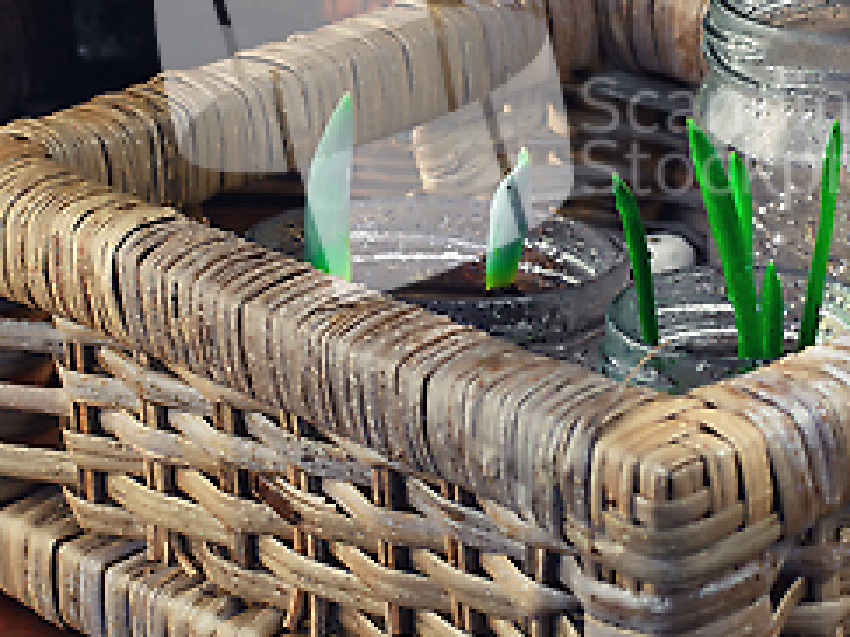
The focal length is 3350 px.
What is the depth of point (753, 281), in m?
0.706
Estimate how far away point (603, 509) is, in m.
0.641
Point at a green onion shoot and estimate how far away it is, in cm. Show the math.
Location: (820, 236)
Edges: (802, 348), (837, 124)
Size in pixels = √((837 - 802)² + (348 - 124)²) = 227 px
Real size ≈ 4.8 cm
Depth = focal length × real size / size in pixels = 3350 × 4.8 / 227 = 70.8 cm
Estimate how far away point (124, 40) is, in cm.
105.0
